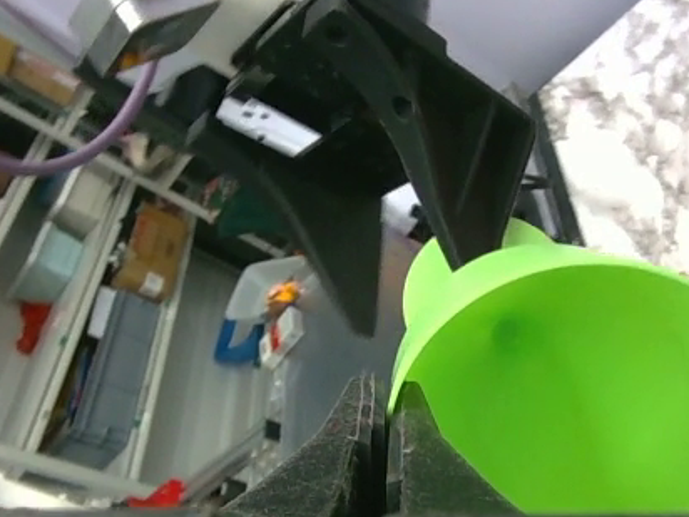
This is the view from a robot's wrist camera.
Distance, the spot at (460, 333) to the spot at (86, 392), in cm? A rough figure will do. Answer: The actual distance between the spot at (460, 333) and the spot at (86, 392) is close to 217 centimetres.
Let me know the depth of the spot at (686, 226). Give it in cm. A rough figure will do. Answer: The distance between the camera and the spot at (686, 226) comes out to 52 centimetres.
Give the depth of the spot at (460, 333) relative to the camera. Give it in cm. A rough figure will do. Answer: Along the camera's viewing axis, the spot at (460, 333) is 19 centimetres out.
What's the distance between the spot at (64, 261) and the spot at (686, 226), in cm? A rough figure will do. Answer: The direct distance between the spot at (64, 261) and the spot at (686, 226) works out to 242 centimetres.
